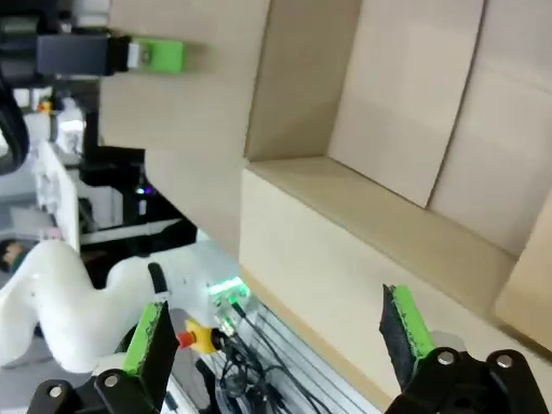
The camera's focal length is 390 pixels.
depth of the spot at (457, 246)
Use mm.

approx. 259mm

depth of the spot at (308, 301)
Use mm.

approx. 301mm

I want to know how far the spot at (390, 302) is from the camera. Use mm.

approx. 131mm

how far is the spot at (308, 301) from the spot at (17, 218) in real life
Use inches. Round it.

approx. 72in

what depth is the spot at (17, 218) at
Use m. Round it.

approx. 1.63m

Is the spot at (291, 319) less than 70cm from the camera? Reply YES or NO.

YES

